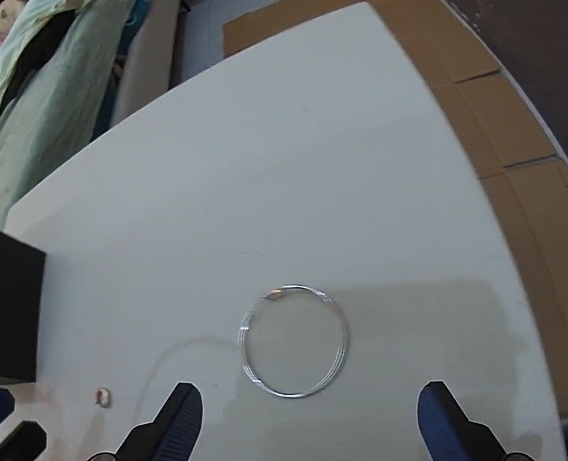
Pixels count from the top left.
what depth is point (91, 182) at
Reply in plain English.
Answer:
The picture puts point (91, 182) at a depth of 0.289 meters.
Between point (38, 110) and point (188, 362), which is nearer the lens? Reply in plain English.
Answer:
Looking at point (188, 362) and point (38, 110), the camera sits closer to point (188, 362).
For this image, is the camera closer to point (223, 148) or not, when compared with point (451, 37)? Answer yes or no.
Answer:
yes
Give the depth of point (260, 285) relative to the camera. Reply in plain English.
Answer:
The depth of point (260, 285) is 0.179 meters.
